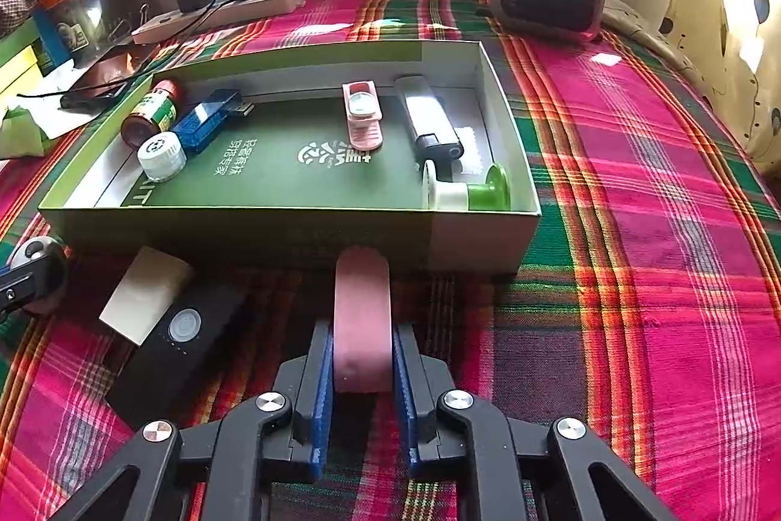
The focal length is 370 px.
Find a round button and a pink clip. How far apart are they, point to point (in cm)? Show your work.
Round button: pixel (185, 325), depth ≈ 11.5 cm
Pink clip: pixel (362, 279), depth ≈ 11.8 cm
Offset in the image plane ≈ 6.3 cm
Depth offset = 11.8 - 11.5 = 0.3 cm
Distance = sqrt(offset in the image plane^2 + depth offset^2) = sqrt(6.3^2 + 0.3^2) = 6.3 cm
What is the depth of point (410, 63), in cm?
21.6
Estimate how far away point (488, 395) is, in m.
0.11
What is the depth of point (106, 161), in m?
0.20
